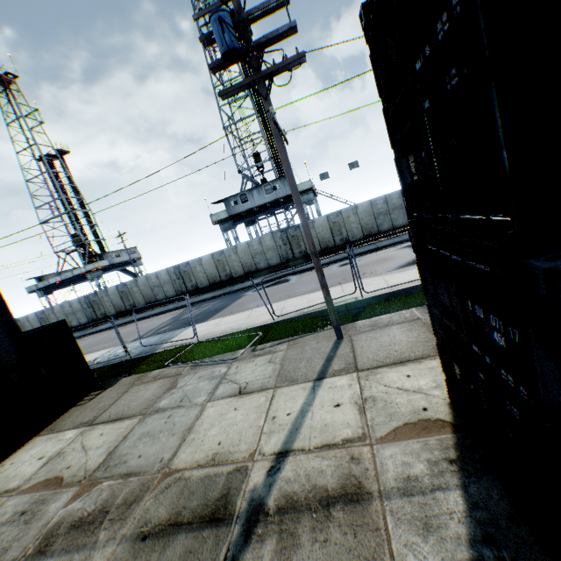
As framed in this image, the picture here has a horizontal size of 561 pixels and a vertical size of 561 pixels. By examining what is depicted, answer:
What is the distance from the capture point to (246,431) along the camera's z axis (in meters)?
5.74

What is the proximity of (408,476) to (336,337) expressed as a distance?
15.9 ft

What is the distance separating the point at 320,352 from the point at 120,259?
140 feet

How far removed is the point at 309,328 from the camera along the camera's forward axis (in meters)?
10.2

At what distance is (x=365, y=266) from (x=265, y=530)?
1504cm

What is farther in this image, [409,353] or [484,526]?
[409,353]

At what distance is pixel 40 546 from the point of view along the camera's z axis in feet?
15.3

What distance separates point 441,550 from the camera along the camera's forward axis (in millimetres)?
2945

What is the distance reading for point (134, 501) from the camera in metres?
4.93

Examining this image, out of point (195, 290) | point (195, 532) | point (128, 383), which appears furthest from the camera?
point (195, 290)

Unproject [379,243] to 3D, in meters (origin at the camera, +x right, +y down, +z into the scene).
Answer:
(7.78, -2.94, 22.14)

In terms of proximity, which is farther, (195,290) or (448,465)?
(195,290)

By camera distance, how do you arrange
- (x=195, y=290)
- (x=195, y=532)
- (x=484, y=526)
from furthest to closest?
(x=195, y=290) → (x=195, y=532) → (x=484, y=526)

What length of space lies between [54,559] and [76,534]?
0.36 m

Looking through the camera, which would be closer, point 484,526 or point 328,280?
point 484,526

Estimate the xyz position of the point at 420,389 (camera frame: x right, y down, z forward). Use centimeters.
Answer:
(263, 206, 529)

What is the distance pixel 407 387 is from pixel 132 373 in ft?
36.4

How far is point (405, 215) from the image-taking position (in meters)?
22.6

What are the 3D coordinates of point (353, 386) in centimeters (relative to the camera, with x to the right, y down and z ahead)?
(157, 227, 604)

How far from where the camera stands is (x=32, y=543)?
4785 mm

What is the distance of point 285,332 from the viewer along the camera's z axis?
34.2 ft

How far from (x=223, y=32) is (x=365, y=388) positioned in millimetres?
8376

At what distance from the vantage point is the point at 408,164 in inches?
145
